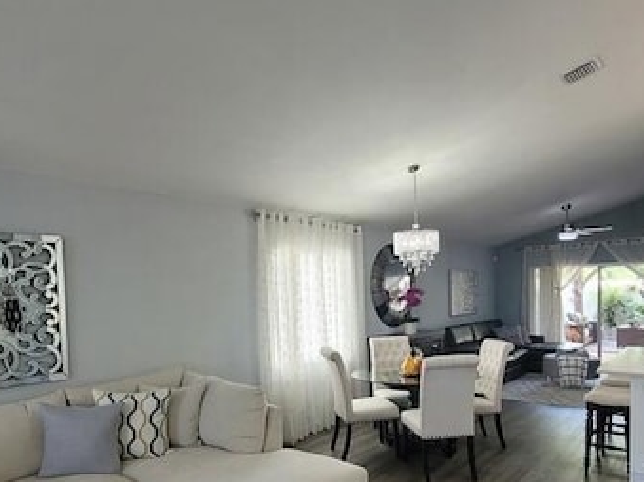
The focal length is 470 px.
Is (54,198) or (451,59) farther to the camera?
(54,198)

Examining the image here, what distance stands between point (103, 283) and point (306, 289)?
207 centimetres

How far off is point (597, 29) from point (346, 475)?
2.82 m

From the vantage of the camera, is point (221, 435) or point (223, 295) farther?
point (223, 295)

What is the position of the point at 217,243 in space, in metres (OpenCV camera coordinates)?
(-0.94, 0.07, 4.35)

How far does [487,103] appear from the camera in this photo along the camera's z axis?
134 inches

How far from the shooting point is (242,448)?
9.40ft

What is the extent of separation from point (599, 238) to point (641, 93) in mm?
5165

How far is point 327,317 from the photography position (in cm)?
518

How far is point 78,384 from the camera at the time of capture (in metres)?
3.26

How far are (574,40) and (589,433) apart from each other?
9.73ft

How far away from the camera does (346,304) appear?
5.45m

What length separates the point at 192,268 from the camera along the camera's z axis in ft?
13.5

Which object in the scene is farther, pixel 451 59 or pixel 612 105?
pixel 612 105

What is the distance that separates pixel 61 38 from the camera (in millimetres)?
2185

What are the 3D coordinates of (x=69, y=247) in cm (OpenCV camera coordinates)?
(-175, 8, 338)

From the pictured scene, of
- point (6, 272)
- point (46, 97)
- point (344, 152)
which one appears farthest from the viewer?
point (344, 152)

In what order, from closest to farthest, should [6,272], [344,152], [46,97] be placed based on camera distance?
[46,97]
[6,272]
[344,152]

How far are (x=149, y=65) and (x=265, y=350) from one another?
277cm

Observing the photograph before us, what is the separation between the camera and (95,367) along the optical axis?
3371mm

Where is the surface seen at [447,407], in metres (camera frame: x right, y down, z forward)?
(1.00, 1.33, 3.54)

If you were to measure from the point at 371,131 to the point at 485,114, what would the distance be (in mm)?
850

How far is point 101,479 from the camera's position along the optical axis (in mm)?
2558
